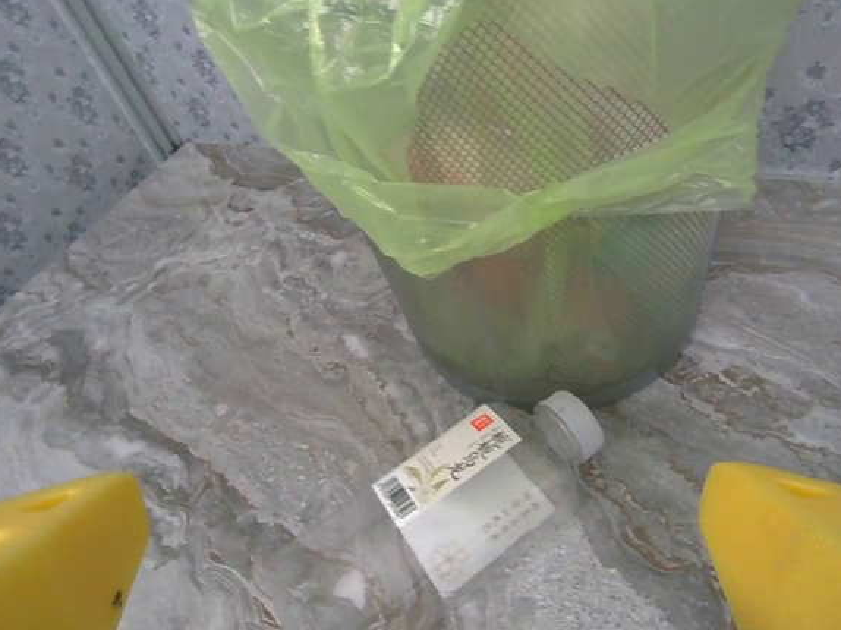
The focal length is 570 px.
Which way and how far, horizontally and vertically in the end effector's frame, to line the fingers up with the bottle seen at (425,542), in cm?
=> In the end effector's frame, pointing the fingers straight at the bottle seen at (425,542) calls for a shift of 0.5 centimetres right and 20.7 centimetres down.
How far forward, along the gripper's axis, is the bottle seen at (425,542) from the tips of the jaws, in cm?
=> Measured along the approach axis, the fingertips are short of the bottle seen at (425,542) by 16.4 centimetres.
